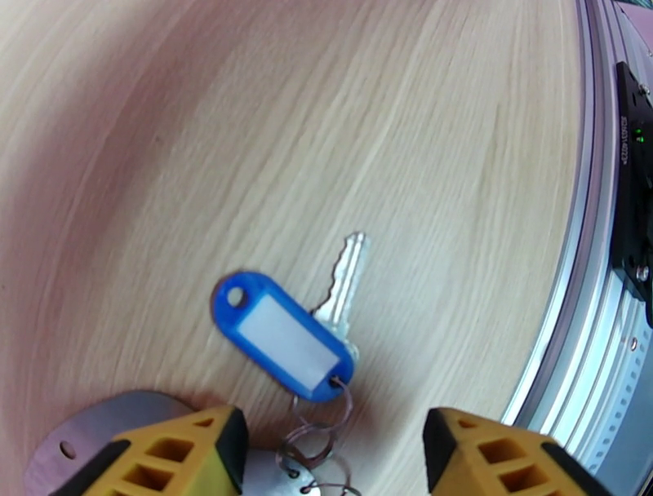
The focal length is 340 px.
If the blue tag at (286,334) and the aluminium rail at (588,311) are sorted by x with reverse=False, which ends up last, the aluminium rail at (588,311) or the blue tag at (286,334)?
=> the aluminium rail
When rendering a z-buffer whose values increase with distance from the camera, which has the larger value, the aluminium rail at (588,311) or the blue tag at (286,334)?
=> the aluminium rail
If a laser dot intended for the aluminium rail at (588,311) fell on the blue tag at (286,334), would the dot be off to the right or left of where it should be?
=> left
